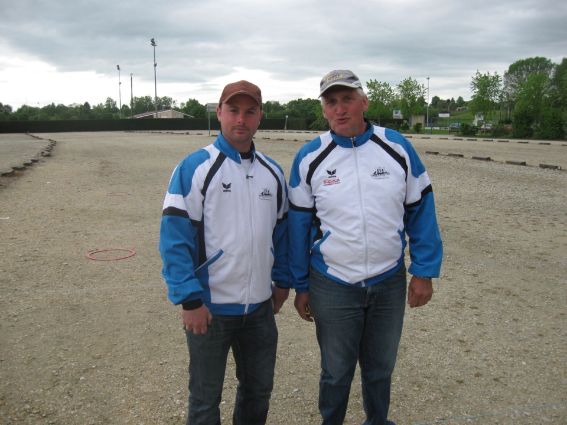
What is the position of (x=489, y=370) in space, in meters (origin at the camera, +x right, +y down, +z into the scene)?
(1.43, 1.10, 3.27)

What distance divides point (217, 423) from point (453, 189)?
969 centimetres

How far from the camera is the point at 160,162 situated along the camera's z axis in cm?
1700

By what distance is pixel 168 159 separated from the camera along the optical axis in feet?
58.9

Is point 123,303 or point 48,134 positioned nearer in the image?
point 123,303

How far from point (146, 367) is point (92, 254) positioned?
10.3 feet

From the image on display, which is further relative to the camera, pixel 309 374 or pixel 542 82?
pixel 542 82

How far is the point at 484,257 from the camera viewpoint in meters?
5.79

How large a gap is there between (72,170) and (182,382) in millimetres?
13728

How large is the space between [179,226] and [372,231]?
2.99ft

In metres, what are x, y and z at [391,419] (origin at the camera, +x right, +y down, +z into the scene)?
(0.64, 1.23, 2.78)

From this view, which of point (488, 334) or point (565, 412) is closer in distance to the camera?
point (565, 412)

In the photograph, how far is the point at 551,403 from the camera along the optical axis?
2.86 metres

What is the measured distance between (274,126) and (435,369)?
6648cm

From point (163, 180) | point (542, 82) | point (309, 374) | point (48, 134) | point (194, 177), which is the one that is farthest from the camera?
point (48, 134)

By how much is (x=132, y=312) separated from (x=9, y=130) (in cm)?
6559

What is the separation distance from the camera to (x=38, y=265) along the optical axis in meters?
5.57

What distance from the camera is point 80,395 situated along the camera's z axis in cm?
300

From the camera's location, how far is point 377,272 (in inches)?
89.6

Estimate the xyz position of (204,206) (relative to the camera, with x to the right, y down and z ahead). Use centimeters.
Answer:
(-37, -3, 218)

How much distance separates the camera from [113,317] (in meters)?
4.20

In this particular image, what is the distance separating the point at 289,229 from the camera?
2445 millimetres

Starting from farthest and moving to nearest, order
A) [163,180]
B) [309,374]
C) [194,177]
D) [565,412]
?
[163,180]
[309,374]
[565,412]
[194,177]
